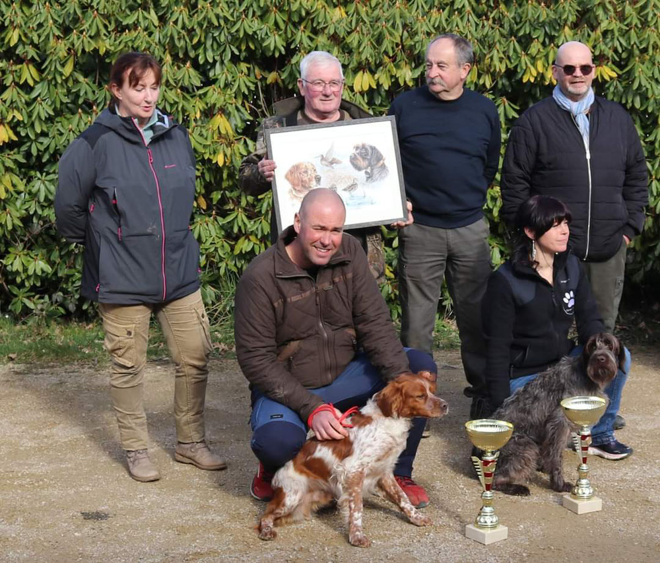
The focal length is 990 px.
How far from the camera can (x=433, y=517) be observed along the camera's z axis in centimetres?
484

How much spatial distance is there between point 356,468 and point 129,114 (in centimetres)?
220

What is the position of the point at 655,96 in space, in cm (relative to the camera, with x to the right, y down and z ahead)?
(252, -144, 769)

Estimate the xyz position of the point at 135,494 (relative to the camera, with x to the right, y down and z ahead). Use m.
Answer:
(-1.01, 1.11, 5.17)

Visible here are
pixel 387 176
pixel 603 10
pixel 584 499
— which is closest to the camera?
pixel 584 499

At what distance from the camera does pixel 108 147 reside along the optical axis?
5.14m

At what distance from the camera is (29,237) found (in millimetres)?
8461

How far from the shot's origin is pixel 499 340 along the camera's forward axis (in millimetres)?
5367

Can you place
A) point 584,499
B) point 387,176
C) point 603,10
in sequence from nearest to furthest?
point 584,499
point 387,176
point 603,10

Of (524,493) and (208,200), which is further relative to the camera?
(208,200)

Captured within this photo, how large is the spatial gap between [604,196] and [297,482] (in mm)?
2700

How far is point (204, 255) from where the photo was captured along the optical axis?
27.3 ft

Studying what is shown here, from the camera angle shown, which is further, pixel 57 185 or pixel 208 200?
pixel 208 200

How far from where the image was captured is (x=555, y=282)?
5.49 meters

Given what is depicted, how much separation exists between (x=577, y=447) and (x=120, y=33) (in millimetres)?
4997

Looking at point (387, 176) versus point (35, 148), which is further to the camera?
point (35, 148)

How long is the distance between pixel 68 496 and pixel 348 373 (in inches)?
62.8

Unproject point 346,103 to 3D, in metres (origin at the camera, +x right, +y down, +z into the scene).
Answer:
(0.10, -1.08, 6.01)

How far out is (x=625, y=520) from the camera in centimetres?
477

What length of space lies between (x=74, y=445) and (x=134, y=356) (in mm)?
1008

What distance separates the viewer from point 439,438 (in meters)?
6.02

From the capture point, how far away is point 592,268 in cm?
617

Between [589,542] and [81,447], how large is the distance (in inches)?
120
